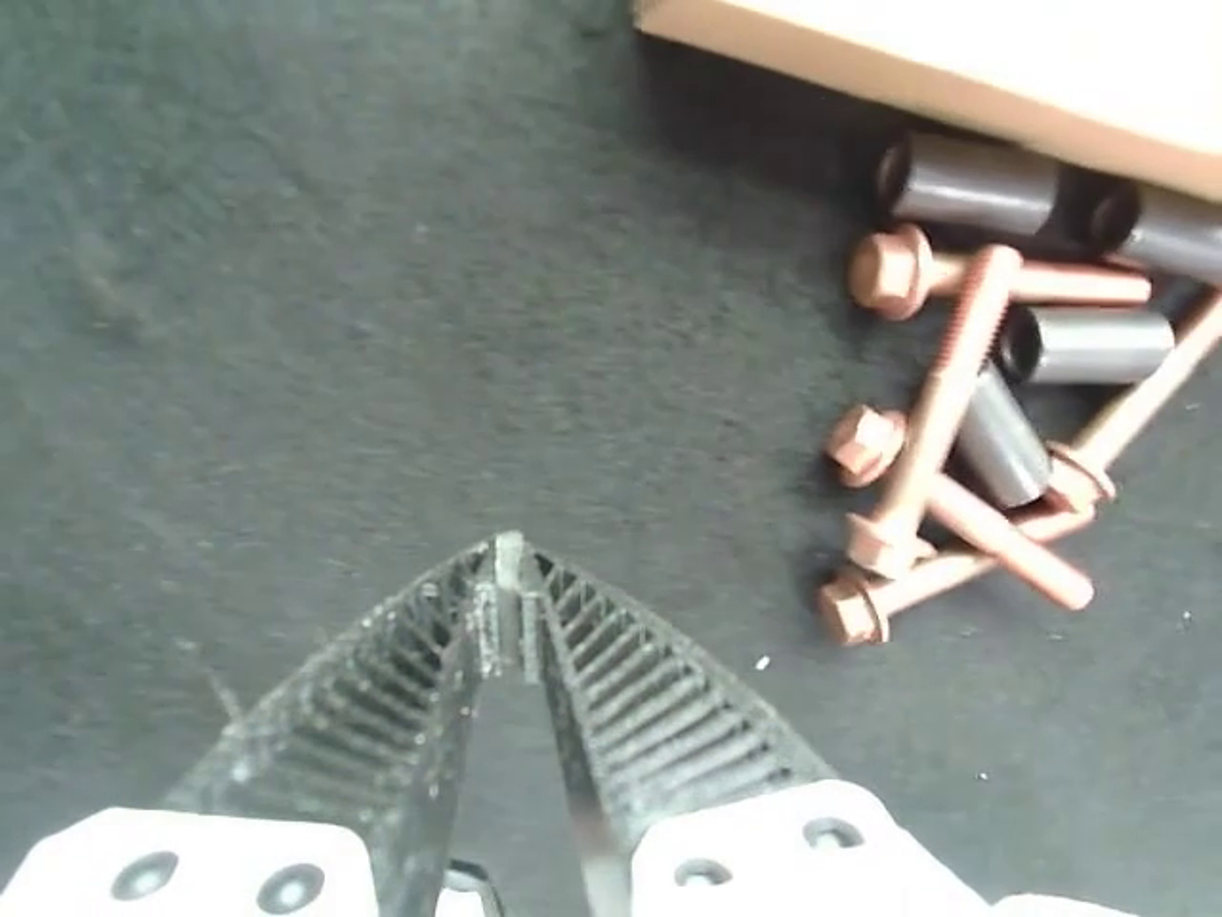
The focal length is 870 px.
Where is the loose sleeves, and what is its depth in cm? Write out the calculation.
Position in the image: (1079, 348)
Endpoints: (1084, 308), (1084, 384)
Apparent span = 384 - 308 = 76 px
Real span: about 1.7 cm
Distance from the camera = focal length * real span / apparent span = 870 * 1.7 / 76 = 19.5 cm
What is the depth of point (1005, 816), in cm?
23.1
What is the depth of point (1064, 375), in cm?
19.3
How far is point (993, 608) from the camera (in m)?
0.216
